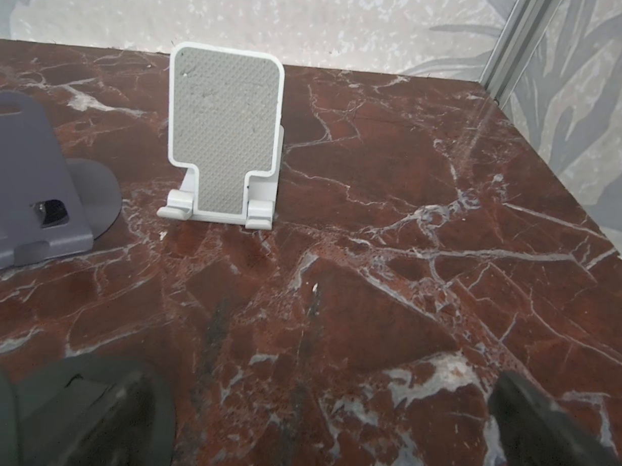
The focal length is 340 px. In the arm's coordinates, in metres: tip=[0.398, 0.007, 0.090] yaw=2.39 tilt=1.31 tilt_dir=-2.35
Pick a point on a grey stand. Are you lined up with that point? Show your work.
Grey stand: at (19, 206)
Where the gripper would land if lowered vertically: (291, 464)
Gap right in the picture ≈ -0.145 m
Gap up in the picture ≈ 0.089 m
Picture right, in the arm's axes = (cos(yaw), sin(yaw)) = (cos(2.39), sin(2.39)) = (-0.731, 0.683)
Picture up, in the arm's axes = (-sin(yaw), cos(yaw)) = (-0.683, -0.731)
Move = gap right × picture right + gap up × picture up = -0.145 × (-0.731, 0.683) + 0.089 × (-0.683, -0.731) = (0.045, -0.164) m
Goal = tip + move = (0.398, 0.007) + (0.045, -0.164) = (0.443, -0.157) m
Length of the move = √(0.045² + (-0.164)²) = 0.170 m
Lined up (within 0.02 m)? 0.170 ≥ 0.02, so no
